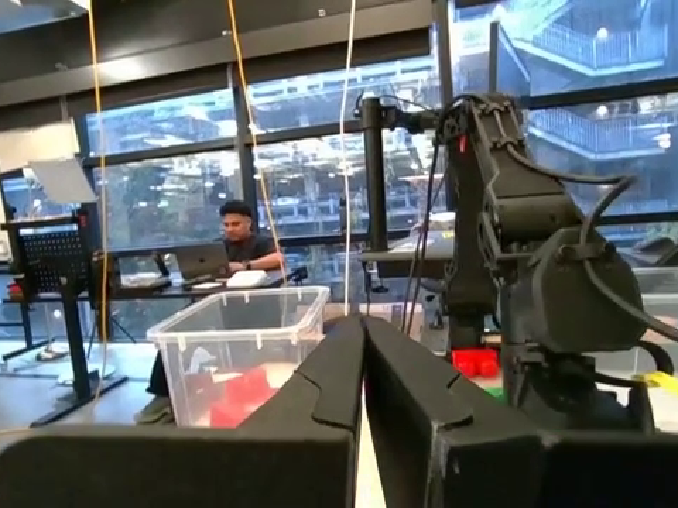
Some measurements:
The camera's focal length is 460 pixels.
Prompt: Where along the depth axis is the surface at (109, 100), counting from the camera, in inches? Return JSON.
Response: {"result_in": 133.1}

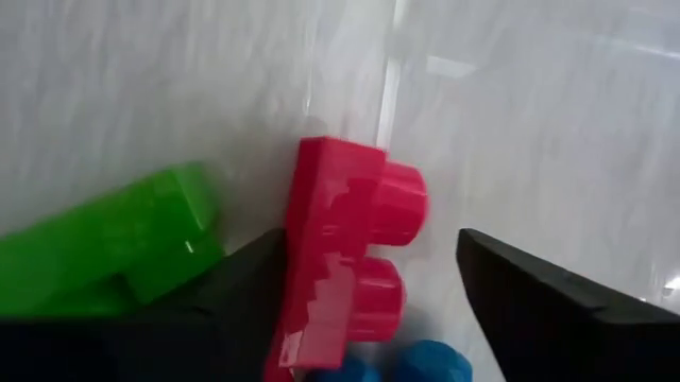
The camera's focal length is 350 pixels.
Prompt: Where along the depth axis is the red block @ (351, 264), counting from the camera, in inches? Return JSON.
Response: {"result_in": 3.7}

